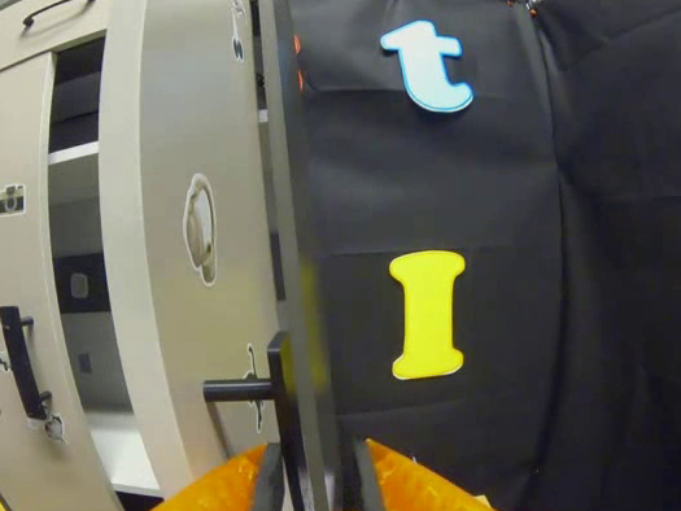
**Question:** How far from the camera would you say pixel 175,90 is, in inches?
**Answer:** 6.2

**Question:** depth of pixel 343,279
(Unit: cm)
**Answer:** 85.1

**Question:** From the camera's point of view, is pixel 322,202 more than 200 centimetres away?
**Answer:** No

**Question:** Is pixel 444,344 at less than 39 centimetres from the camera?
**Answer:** No

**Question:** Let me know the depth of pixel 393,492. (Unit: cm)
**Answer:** 10.1

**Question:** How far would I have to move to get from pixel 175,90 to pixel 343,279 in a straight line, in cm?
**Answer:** 71.2

